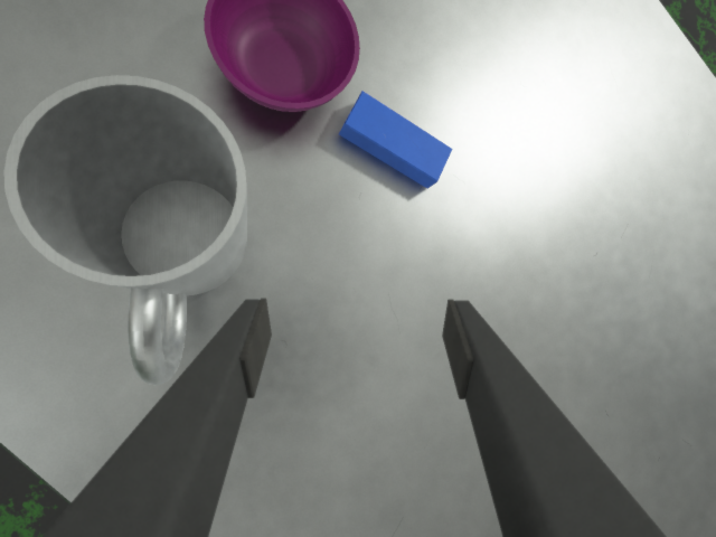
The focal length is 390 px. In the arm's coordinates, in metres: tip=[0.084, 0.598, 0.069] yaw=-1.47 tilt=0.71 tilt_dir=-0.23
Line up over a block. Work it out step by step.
Block: pixel (395, 140)
Going straight down, the gripper lands at: (316, 313)
Offset right in the image ≈ 0.044 m
Offset up in the image ≈ 0.106 m
Image right, in the arm's axes = (cos(yaw), sin(yaw)) = (cos(-1.47), sin(-1.47)) = (0.101, -0.995)
Image up, in the arm's axes = (-sin(yaw), cos(yaw)) = (0.995, 0.101)
Move = offset right · image right + offset up · image up = 0.044 · (0.101, -0.995) + 0.106 · (0.995, 0.101) = (0.110, -0.033) m
Goal = tip + move = (0.084, 0.598) + (0.110, -0.033) = (0.194, 0.565) m
Length of the move = √(0.110² + (-0.033)²) = 0.115 m
Already lined up (within 0.02 m)? 0.115 ≥ 0.02, so no
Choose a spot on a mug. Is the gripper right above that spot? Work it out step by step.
Mug: pixel (133, 200)
Going straight down, the gripper lands at: (316, 313)
Offset right in the image ≈ -0.100 m
Offset up in the image ≈ 0.059 m
Image right, in the arm's axes = (cos(yaw), sin(yaw)) = (cos(-1.47), sin(-1.47)) = (0.101, -0.995)
Image up, in the arm's axes = (-sin(yaw), cos(yaw)) = (0.995, 0.101)
Move = offset right · image right + offset up · image up = -0.100 · (0.101, -0.995) + 0.059 · (0.995, 0.101) = (0.049, 0.105) m
Goal = tip + move = (0.084, 0.598) + (0.049, 0.105) = (0.133, 0.703) m
Length of the move = √(0.049² + 0.105²) = 0.116 m
Lined up (within 0.02 m)? 0.116 ≥ 0.02, so no
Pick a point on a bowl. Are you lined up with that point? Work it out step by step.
Bowl: pixel (284, 49)
Going straight down, the gripper lands at: (316, 313)
Offset right in the image ≈ -0.023 m
Offset up in the image ≈ 0.160 m
Image right, in the arm's axes = (cos(yaw), sin(yaw)) = (cos(-1.47), sin(-1.47)) = (0.101, -0.995)
Image up, in the arm's axes = (-sin(yaw), cos(yaw)) = (0.995, 0.101)
Move = offset right · image right + offset up · image up = -0.023 · (0.101, -0.995) + 0.160 · (0.995, 0.101) = (0.157, 0.039) m
Goal = tip + move = (0.084, 0.598) + (0.157, 0.039) = (0.241, 0.637) m
Length of the move = √(0.157² + 0.039²) = 0.162 m
Lined up (within 0.02 m)? 0.162 ≥ 0.02, so no
